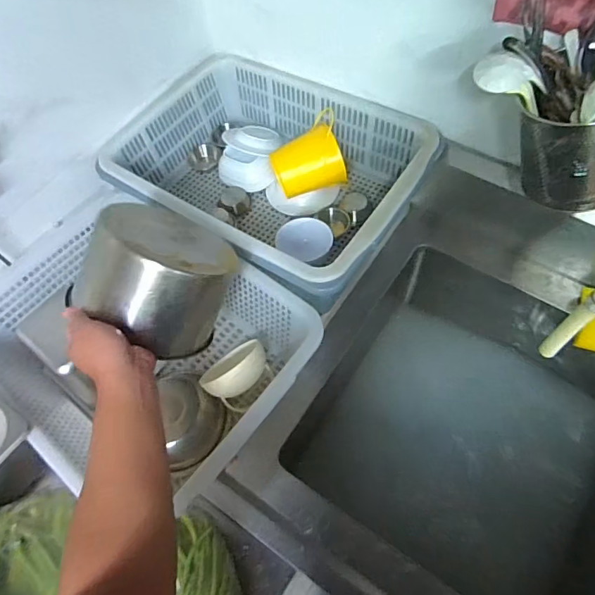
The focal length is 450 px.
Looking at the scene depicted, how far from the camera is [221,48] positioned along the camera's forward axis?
92.8 cm

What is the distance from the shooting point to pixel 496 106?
715 mm

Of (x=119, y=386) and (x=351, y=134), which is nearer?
(x=119, y=386)

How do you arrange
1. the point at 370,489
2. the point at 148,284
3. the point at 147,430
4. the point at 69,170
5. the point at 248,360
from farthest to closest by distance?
1. the point at 370,489
2. the point at 69,170
3. the point at 248,360
4. the point at 148,284
5. the point at 147,430

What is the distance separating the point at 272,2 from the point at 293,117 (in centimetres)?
20.1

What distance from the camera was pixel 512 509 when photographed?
0.89 metres

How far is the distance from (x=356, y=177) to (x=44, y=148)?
555mm

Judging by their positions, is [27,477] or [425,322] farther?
[425,322]

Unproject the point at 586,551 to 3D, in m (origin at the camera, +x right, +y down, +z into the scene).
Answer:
(0.537, 0.473, 0.814)

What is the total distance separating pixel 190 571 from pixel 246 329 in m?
0.37

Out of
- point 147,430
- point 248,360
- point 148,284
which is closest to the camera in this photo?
point 147,430

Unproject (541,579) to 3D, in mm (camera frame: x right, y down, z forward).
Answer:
(456, 526, 817)

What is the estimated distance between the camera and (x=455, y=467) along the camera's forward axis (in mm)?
941

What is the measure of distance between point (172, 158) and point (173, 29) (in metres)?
0.23

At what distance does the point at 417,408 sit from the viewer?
972mm

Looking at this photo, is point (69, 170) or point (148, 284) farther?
point (69, 170)

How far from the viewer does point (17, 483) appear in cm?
67.8

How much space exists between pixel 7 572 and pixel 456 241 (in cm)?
88.1

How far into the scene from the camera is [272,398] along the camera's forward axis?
1.993 feet

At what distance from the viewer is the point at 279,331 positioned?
747mm

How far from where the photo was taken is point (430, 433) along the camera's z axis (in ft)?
3.16

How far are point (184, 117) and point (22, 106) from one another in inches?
12.04

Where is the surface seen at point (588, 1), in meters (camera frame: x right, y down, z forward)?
(0.351, -0.357, 0.545)
